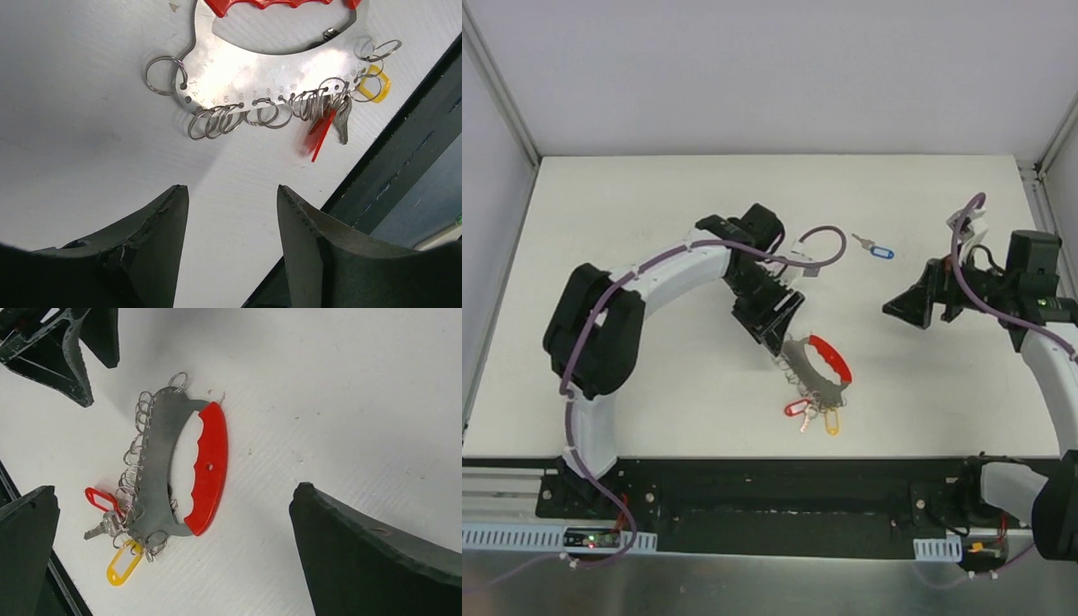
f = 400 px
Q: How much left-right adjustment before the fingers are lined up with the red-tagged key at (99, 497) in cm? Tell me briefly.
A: 7.8cm to the left, more or less.
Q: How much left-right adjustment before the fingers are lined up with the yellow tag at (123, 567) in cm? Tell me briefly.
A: 4.9cm to the left, more or less.
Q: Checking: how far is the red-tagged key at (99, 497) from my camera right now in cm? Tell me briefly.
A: Roughly 40.7cm from the viewpoint.
